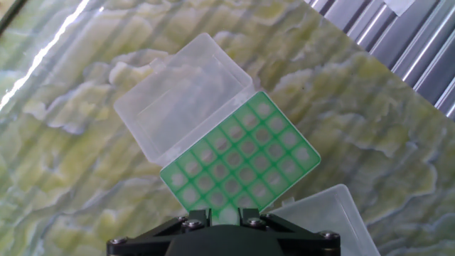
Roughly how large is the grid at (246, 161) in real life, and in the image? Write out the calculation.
True size ≈ 12.2 cm
Edges: (187, 210), (292, 124)
Size in pixels = sqrt((292 - 187)^2 + (210 - 124)^2) = 136 px
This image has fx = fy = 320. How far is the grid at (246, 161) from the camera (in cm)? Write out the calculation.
Distance from the camera = focal length * true size / size in pixels = 320 * 12.2 / 136 = 28.7 cm
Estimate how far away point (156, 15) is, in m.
0.418
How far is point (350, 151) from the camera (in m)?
0.433
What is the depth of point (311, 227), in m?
0.424
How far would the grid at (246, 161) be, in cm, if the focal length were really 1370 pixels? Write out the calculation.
Distance from the camera = focal length * true size / size in pixels = 1370 * 12.2 / 136 = 122.9 cm
